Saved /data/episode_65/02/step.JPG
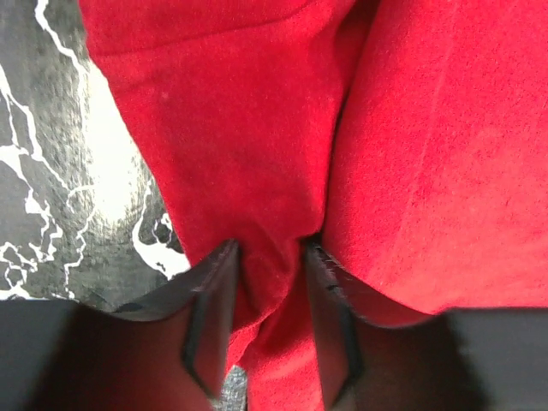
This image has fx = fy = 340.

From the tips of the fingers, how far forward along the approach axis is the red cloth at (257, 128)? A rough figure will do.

18 millimeters

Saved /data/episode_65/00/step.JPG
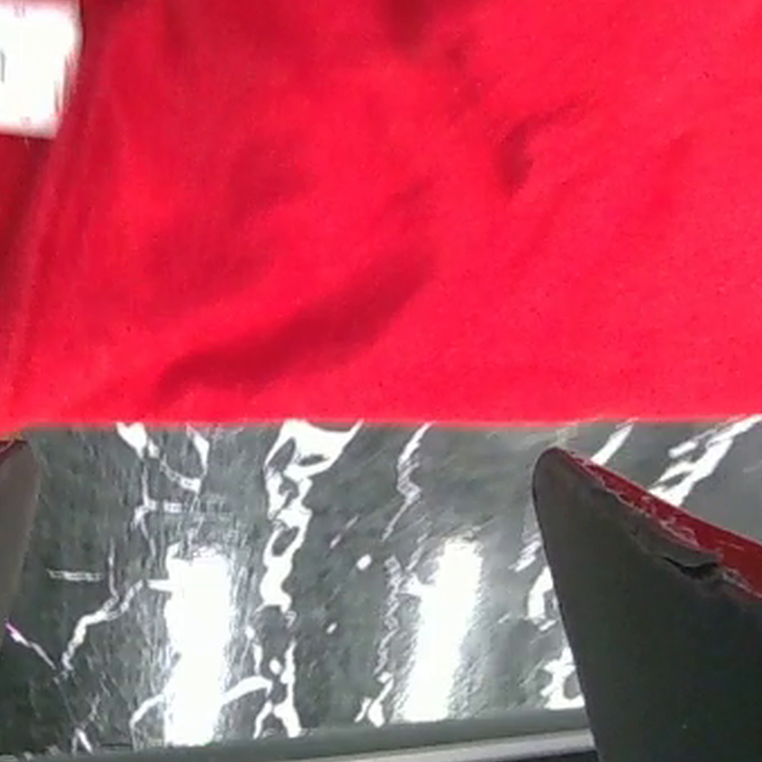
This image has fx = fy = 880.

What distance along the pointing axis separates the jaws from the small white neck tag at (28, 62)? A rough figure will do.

102 millimeters

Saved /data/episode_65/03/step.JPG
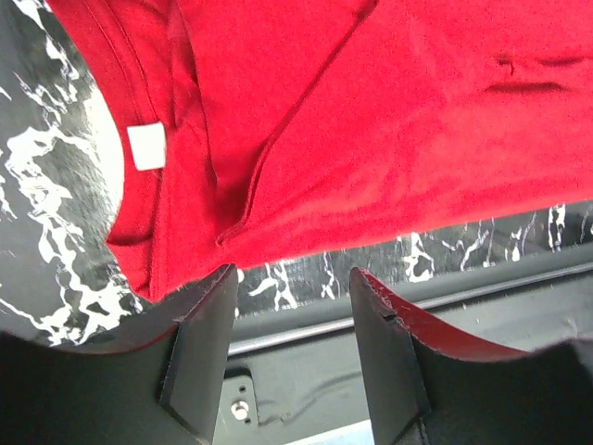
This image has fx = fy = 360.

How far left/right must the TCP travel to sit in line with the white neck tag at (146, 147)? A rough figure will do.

90 millimeters left

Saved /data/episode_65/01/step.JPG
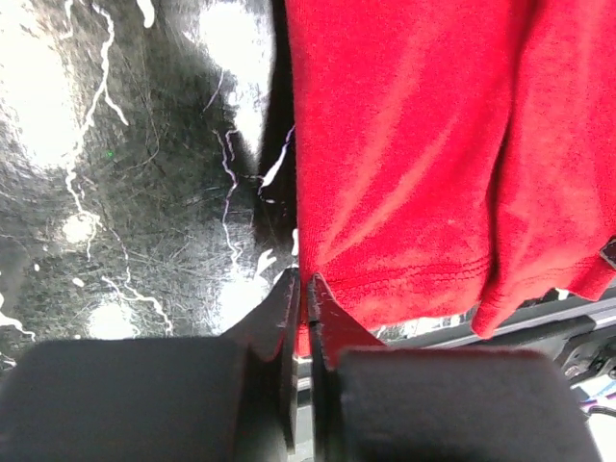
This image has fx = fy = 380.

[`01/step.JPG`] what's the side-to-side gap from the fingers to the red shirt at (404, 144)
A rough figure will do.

43 millimeters right

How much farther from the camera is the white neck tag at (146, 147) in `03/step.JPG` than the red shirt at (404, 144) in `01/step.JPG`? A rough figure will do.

55 millimeters

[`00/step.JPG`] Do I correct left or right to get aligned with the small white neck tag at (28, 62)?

left

